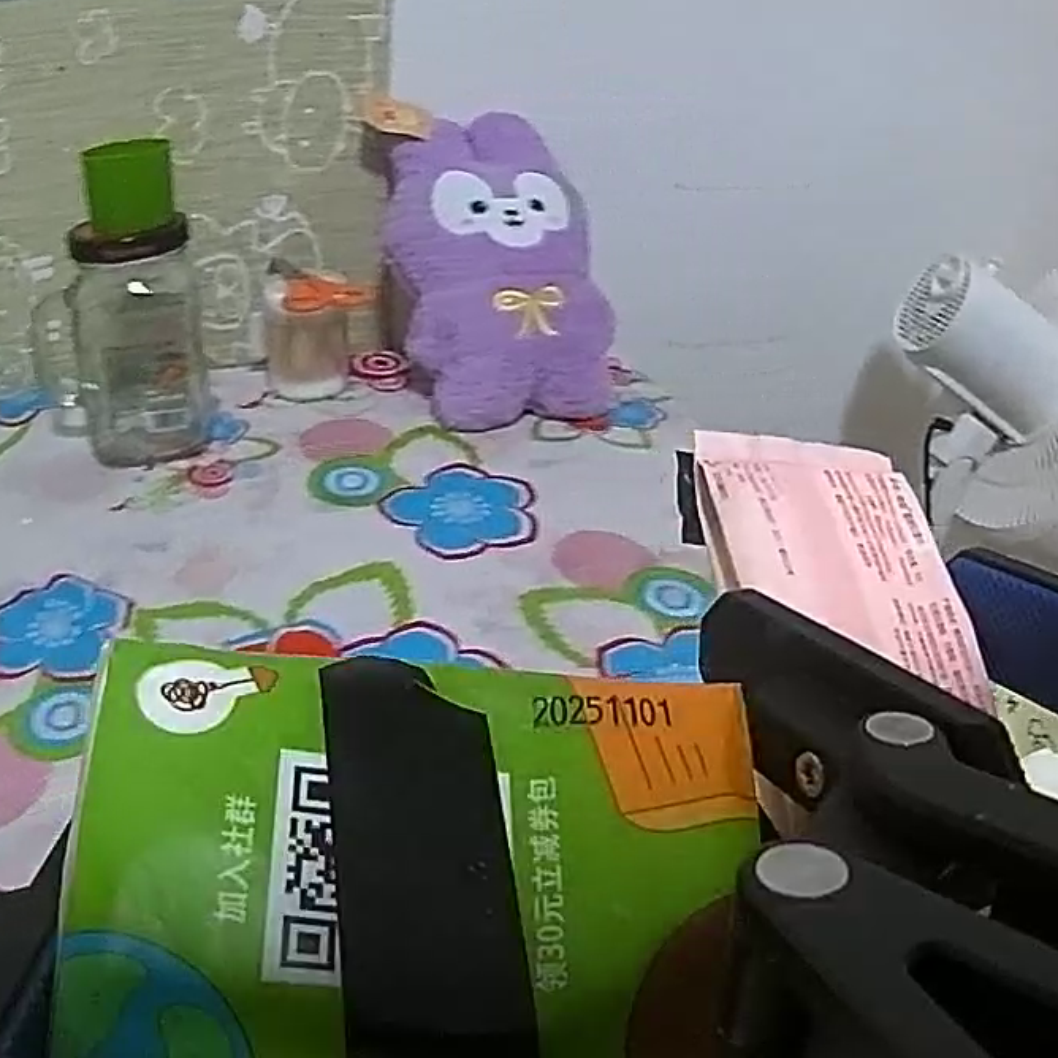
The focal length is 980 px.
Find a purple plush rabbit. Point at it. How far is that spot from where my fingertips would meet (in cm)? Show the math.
Where the fingertips would meet: pixel (415, 803), depth ≈ 13.1 cm
Purple plush rabbit: pixel (490, 244), depth ≈ 58.9 cm
Forward = object depth − fingertip depth = 58.9 − 13.1 = 45.8 cm
Right of the fingertips ≈ 4.6 cm
Down from the fingertips ≈ -22.5 cm
Total distance = √(forward² + right² + down²) = √(45.8² + 4.6² + (-22.5)²) = 51.2 cm
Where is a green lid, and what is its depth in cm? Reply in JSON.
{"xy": [130, 195], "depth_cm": 50.0}
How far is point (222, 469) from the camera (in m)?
0.569
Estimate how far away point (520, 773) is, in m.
0.099
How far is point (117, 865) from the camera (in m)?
0.085
